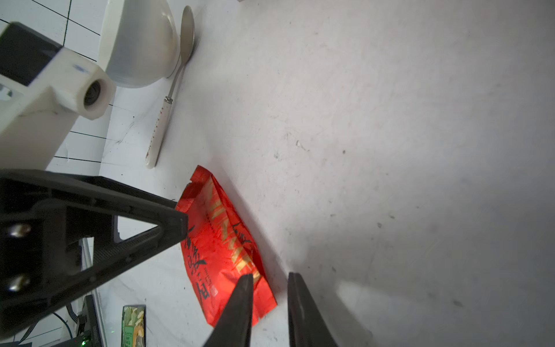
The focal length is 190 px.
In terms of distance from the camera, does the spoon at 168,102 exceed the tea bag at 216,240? yep
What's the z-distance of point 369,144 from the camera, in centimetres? 8.9 cm, roughly.
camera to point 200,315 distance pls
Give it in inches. 6.0 in or so.
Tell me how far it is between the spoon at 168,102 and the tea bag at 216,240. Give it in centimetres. Estimated: 18.7 cm.
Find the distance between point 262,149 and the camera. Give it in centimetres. I'd estimate 13.0 cm.
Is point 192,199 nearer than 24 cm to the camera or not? yep
